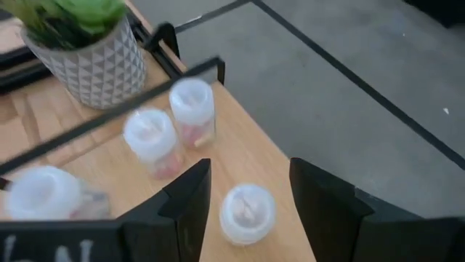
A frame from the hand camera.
1. What planar nudge makes the fingers point straight at the small pale bottle at (191, 94)?
(A) left 3.9 cm, up 2.1 cm (B) right 3.9 cm, down 2.1 cm (C) right 3.9 cm, up 2.1 cm (D) left 3.9 cm, down 2.1 cm
(A)
2. The small pale bottle at (191, 94) — depth?
(A) 17.2 cm (B) 7.9 cm
(A)
